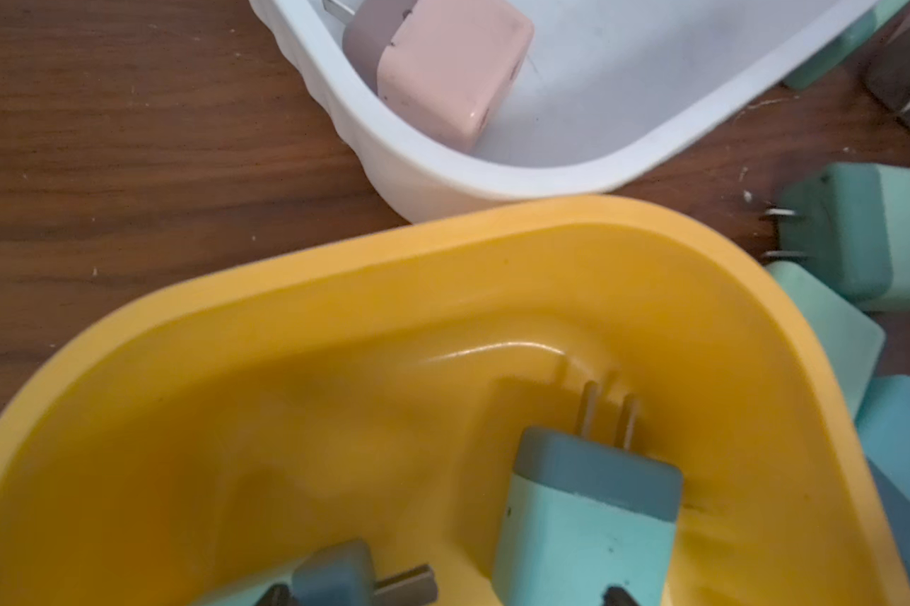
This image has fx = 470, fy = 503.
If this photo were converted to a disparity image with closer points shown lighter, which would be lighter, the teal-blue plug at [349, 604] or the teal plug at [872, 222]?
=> The teal-blue plug.
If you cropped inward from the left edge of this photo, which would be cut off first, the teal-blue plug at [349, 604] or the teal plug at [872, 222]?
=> The teal-blue plug.
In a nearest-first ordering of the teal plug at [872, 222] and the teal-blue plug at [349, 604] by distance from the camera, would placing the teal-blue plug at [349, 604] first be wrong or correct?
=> Correct.
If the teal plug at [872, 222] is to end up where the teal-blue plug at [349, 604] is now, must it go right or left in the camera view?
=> Left.
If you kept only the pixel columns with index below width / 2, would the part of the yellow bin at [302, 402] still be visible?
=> Yes.
